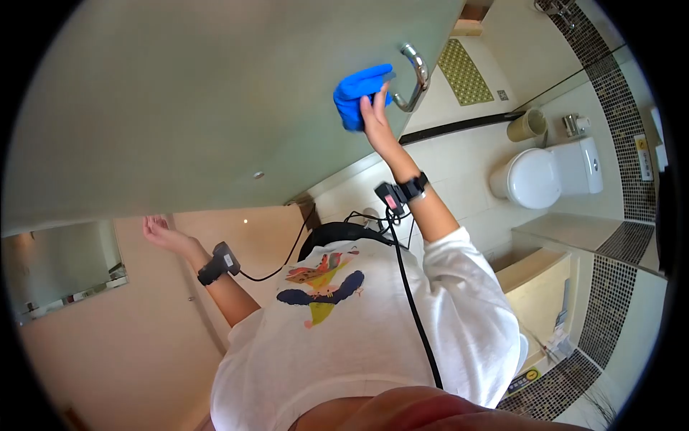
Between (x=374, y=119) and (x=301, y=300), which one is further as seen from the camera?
(x=374, y=119)

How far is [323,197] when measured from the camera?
137.9cm

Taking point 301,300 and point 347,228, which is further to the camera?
point 347,228

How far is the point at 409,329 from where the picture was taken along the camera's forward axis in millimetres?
204

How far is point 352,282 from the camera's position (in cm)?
28.1

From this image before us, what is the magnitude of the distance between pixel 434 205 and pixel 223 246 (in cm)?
40.4

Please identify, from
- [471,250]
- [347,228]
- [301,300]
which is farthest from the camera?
[347,228]

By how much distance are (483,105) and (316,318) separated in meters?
1.701

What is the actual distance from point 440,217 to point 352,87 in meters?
0.272

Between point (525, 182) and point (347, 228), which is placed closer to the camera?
point (347, 228)

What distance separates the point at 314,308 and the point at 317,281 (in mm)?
61

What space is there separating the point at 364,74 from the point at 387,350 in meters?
0.382

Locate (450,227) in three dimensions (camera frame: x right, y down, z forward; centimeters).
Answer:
(20.9, 0.7, 37.3)

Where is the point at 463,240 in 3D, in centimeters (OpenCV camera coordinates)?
(22.6, 3.2, 35.2)

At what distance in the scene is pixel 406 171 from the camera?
14.36 inches

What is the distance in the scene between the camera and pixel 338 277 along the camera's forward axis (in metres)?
0.304

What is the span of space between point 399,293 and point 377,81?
0.325 metres

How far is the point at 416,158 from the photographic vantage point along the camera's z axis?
3.801 feet

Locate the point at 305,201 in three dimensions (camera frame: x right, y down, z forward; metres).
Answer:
(-0.204, -0.139, 1.375)

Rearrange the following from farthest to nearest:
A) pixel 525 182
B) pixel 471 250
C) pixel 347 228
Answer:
pixel 525 182 → pixel 347 228 → pixel 471 250

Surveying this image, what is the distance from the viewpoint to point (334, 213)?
1.320m

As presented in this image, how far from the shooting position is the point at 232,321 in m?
0.369

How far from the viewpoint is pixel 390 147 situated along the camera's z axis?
35.2 cm
